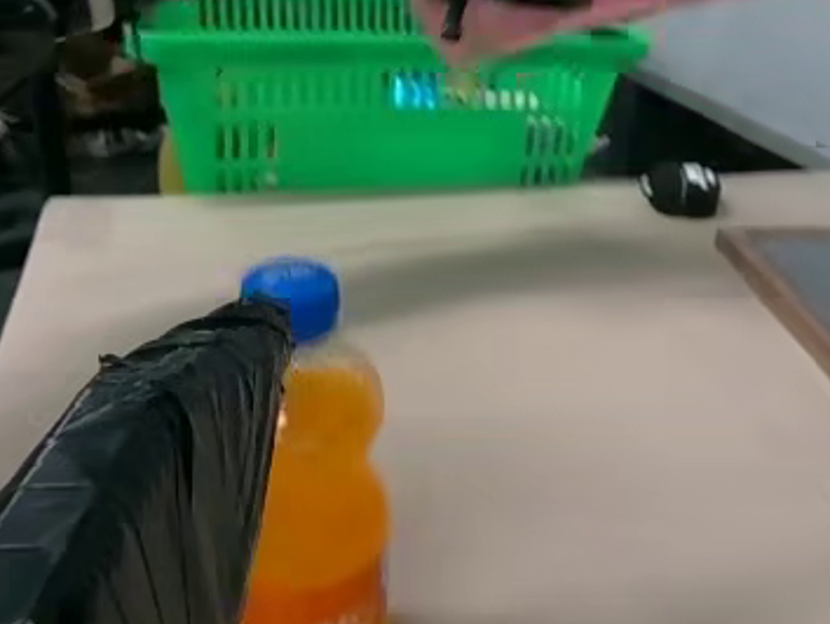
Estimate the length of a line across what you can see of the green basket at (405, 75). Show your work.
Actual span: about 33.3 cm
Endpoints: (161, 80), (622, 71)
Span in pixels = sqrt((622 - 161)^2 + (80 - 71)^2) = 461 px
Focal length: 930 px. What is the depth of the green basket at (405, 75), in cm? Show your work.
Depth = focal length * actual span / span in pixels = 930 * 33.3 / 461 = 67.2 cm
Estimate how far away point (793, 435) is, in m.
0.442
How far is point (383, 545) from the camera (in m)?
0.276
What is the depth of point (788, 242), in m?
0.612
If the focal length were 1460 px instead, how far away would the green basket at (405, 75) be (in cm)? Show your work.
Depth = focal length * actual span / span in pixels = 1460 * 33.3 / 461 = 105.5 cm
